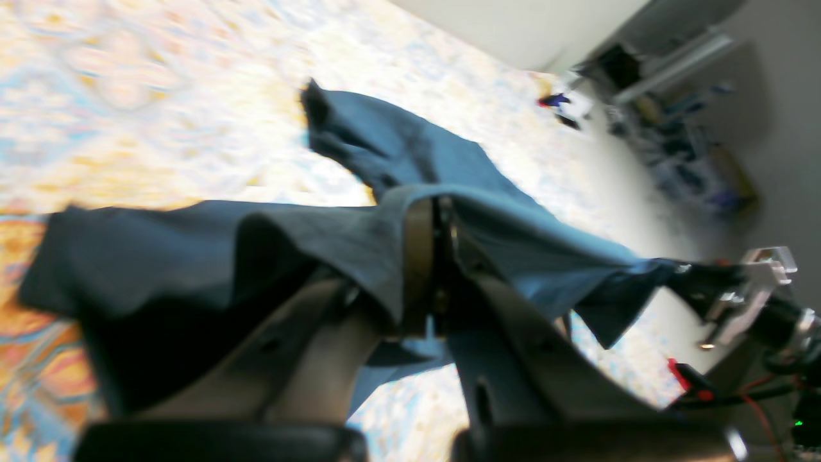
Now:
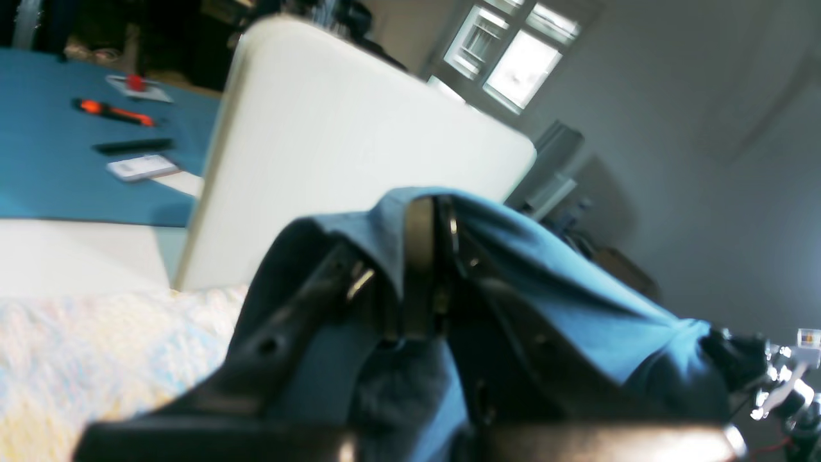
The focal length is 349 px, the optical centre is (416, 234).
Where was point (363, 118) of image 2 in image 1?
out of view
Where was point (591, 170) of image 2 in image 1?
[743, 49]
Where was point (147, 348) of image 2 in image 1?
out of view
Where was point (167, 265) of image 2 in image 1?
out of view
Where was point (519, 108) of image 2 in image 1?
out of view
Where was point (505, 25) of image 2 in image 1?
out of view
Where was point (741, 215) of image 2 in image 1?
out of view
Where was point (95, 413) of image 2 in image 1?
[223, 1]
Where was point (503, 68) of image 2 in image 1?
out of view
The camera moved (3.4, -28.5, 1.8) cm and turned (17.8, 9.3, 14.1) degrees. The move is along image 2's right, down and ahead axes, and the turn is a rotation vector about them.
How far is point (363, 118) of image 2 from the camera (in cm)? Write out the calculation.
In image 1: out of view, so can't triangulate
Depth by eye ≈ 53.0 cm
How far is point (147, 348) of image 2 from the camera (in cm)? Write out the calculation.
In image 1: out of view, so can't triangulate
Depth by eye ≈ 48.3 cm
